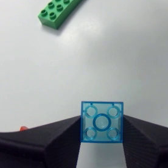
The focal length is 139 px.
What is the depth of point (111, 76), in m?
0.161
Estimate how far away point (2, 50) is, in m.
0.169
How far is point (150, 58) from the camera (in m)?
0.168
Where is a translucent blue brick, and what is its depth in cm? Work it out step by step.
Pixel: (102, 122)
Edges: (101, 143), (102, 102)
Size in pixels = sqrt((102 - 101)**2 + (143 - 102)**2) = 41 px
True size ~ 3.0 cm
Distance = focal length * true size / size in pixels = 139 * 3.0 / 41 = 10.2 cm
